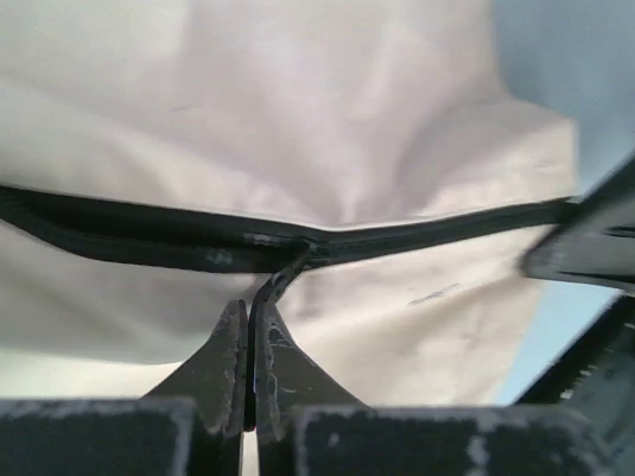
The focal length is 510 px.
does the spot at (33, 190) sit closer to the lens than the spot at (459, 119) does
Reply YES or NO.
YES.

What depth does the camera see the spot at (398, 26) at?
About 10.2 inches.

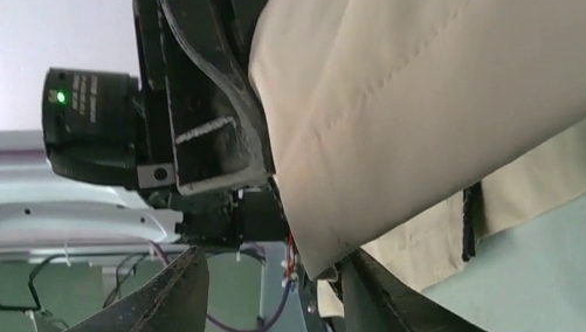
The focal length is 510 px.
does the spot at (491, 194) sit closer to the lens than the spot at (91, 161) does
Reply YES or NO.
YES.

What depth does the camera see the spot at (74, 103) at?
About 11.1 inches.

